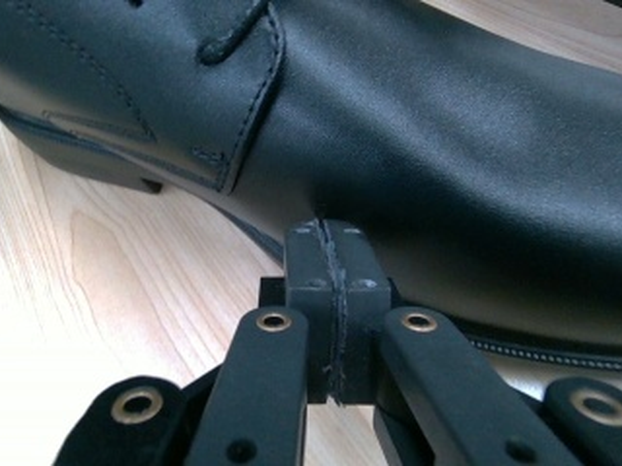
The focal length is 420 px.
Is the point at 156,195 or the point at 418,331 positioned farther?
the point at 156,195

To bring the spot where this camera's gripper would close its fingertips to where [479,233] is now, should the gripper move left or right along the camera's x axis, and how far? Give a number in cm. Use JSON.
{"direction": "right", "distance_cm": 3.2}

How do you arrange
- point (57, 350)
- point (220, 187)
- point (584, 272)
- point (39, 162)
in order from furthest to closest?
point (39, 162) → point (57, 350) → point (220, 187) → point (584, 272)

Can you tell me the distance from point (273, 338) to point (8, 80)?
0.127 metres

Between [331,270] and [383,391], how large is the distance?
24 mm

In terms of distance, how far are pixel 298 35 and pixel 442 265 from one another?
0.194ft

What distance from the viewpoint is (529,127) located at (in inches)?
3.52

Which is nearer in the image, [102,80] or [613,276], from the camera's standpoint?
[613,276]

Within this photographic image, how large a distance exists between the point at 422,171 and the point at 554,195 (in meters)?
0.025

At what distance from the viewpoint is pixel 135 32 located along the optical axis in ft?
0.312

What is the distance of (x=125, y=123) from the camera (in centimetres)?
11.3

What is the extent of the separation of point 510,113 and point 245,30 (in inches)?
2.34

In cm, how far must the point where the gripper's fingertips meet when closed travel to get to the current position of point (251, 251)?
5.1

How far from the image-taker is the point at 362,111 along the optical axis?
91mm

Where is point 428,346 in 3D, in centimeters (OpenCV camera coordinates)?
(1.8, 1.7, 6.6)

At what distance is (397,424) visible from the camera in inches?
2.82

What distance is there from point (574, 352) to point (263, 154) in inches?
3.25

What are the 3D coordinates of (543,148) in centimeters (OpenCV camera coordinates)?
(4.7, -1.7, 8.8)

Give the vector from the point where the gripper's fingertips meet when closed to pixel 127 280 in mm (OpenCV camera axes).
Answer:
(-74, 12, 48)

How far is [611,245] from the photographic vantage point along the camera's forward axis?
0.270 ft

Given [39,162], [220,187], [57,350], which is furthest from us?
[39,162]

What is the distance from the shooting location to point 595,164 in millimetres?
86

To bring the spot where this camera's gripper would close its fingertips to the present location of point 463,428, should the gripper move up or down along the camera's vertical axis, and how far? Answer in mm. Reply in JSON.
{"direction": "down", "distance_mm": 17}

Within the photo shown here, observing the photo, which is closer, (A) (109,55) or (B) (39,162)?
(A) (109,55)

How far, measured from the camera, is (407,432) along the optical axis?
70 mm

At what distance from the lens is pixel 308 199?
10.0 centimetres

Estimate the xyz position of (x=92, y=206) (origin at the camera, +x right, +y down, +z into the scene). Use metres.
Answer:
(-0.096, -0.012, 0.180)
